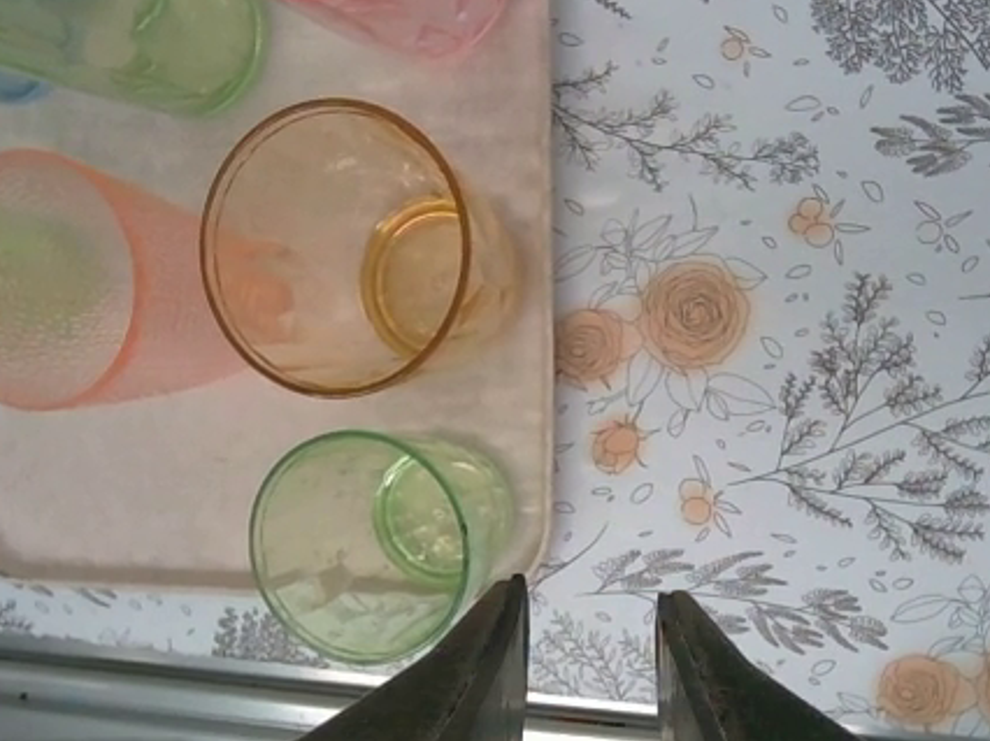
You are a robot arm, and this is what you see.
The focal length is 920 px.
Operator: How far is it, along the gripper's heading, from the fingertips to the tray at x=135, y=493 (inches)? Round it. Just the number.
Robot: 6
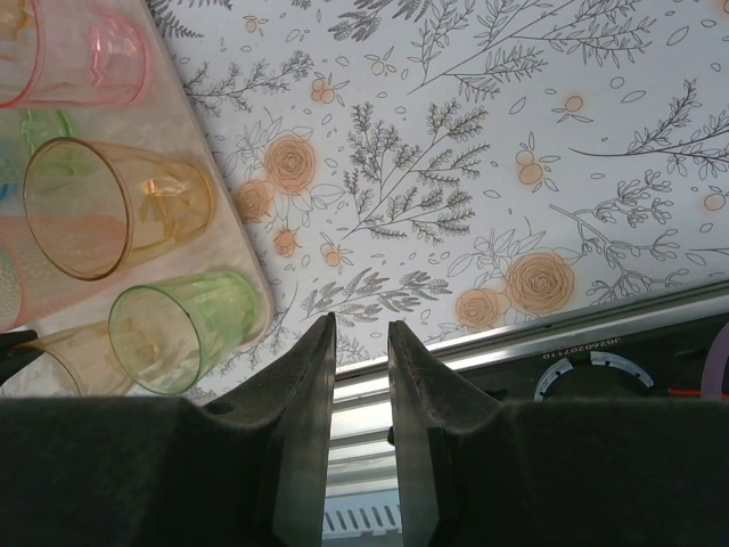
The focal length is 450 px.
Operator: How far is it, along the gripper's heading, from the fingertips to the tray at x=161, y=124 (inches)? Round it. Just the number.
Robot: 8
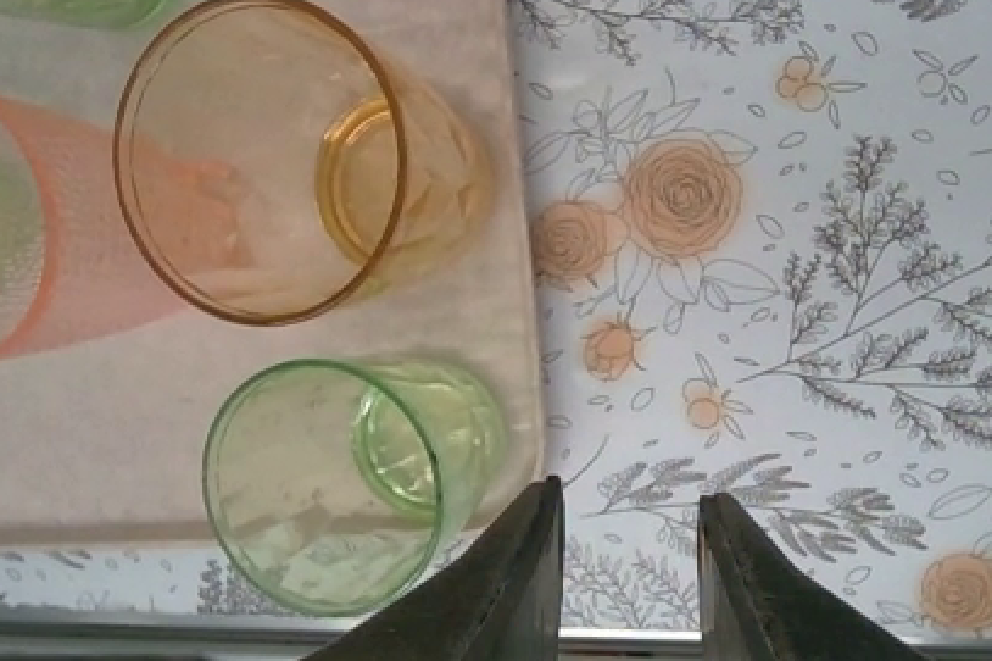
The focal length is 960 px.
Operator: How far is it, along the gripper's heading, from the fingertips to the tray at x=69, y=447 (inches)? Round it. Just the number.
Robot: 6
